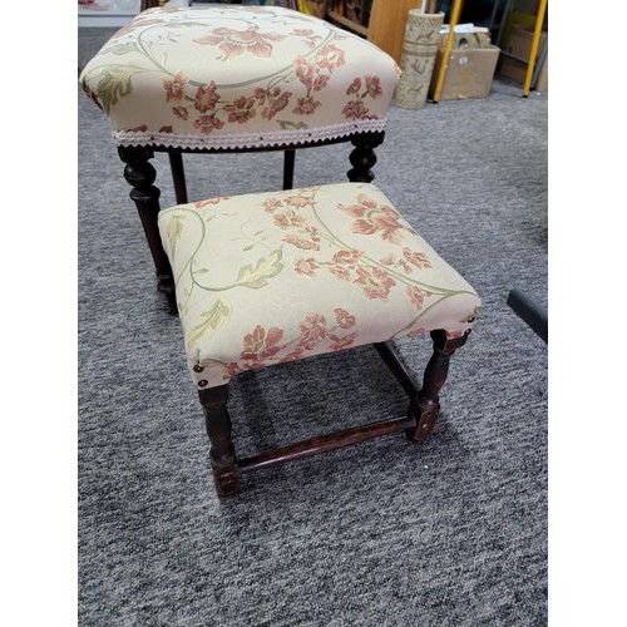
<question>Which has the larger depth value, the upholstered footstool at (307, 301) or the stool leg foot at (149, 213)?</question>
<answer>stool leg foot</answer>
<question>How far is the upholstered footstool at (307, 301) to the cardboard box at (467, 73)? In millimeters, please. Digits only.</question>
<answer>1946</answer>
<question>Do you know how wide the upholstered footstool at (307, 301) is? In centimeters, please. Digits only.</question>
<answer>36.3</answer>
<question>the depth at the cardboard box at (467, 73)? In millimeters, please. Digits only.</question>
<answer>2443</answer>
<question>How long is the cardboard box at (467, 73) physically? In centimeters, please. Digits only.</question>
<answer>31.1</answer>
